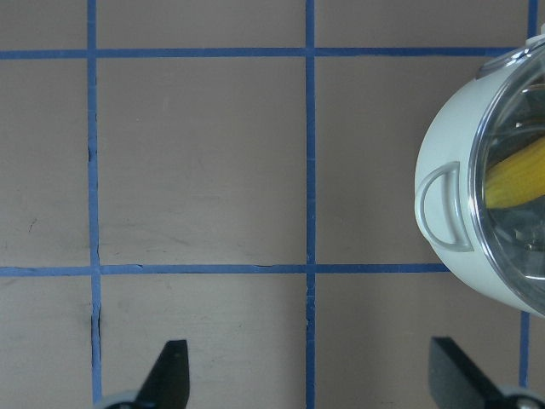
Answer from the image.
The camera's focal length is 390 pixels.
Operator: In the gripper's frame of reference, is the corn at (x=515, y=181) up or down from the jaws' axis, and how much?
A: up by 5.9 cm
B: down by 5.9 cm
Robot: A
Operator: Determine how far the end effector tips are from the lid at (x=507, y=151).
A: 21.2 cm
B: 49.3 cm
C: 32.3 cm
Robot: C
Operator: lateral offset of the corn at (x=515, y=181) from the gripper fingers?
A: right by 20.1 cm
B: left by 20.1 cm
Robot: A
